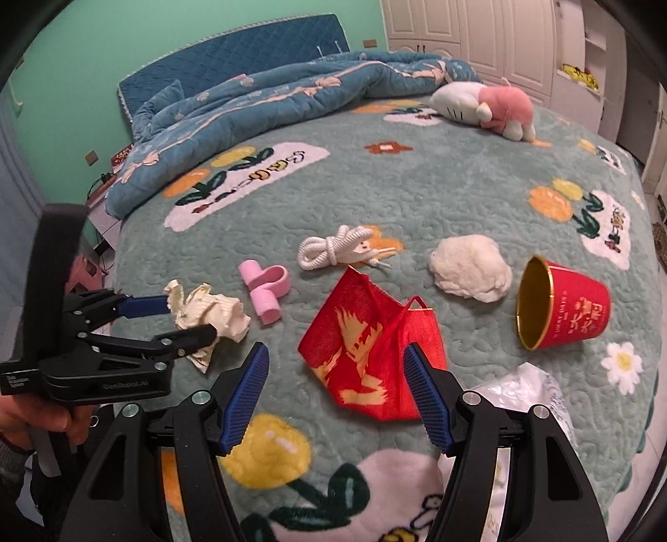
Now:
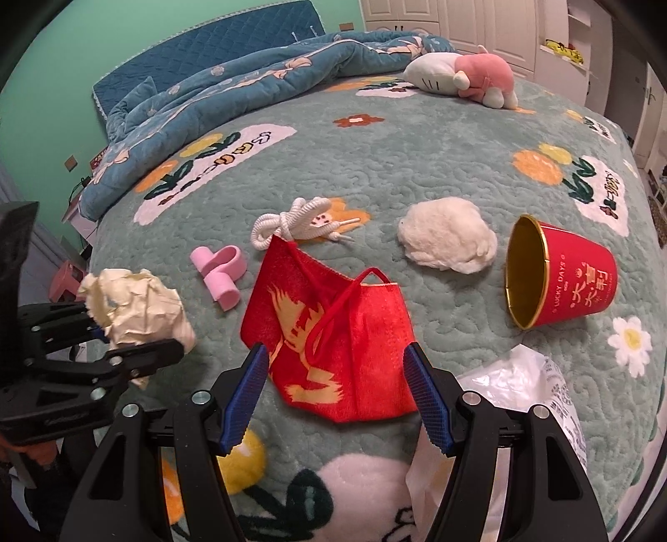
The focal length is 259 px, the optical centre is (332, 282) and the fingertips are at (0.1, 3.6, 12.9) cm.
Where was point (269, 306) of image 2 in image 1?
[333, 323]
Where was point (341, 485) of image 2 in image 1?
[377, 476]
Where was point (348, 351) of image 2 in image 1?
[395, 362]
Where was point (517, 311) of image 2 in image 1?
[525, 335]
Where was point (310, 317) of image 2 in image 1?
[370, 334]
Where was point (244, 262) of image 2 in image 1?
[289, 280]
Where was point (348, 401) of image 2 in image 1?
[392, 403]
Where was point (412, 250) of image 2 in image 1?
[441, 280]
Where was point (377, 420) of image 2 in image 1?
[413, 419]
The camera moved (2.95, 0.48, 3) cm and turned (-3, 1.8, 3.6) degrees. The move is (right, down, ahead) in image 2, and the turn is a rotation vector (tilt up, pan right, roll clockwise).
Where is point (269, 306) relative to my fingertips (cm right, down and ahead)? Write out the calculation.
Same point in image 1: (333, 323)
Lens distortion: small
Without the rotation = (333, 323) rotated by (3, -1.8, -3.6) degrees = (327, 309)
Parallax in x = 327 − 269 = 58 px
Pixels from centre = 327 − 332 = -5 px
Depth = (focal length × move right − pixels from centre × move ahead) ÷ parallax = (259 × 2.95 − (-5) × 3) ÷ 58 = (764.05 − (-15)) ÷ 58 = 779.05 ÷ 58 = 13.4 cm
Right of the camera ≈ -3.4 cm
Down from the camera ≈ 1.3 cm
Offset = (right, down, depth) − fingertips = (-3.4, 1.3, 13.4) − (0.1, 3.6, 12.9) = (-3.5, -2.3, 0.5) cm
If I closed now, would that point be between the fingertips? no
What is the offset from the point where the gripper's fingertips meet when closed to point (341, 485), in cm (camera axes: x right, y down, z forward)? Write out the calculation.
Same point in image 1: (377, 476)
Lens distortion: too large to triangulate
Estimated depth ≈ 11.7 cm
Right of the camera ≈ 0.5 cm
Down from the camera ≈ 11.9 cm
Offset = (right, down, depth) − fingertips = (0.5, 11.9, 11.7) − (0.1, 3.6, 12.9) = (0.4, 8.3, -1.2) cm
If I closed now, would that point be between the fingertips? no
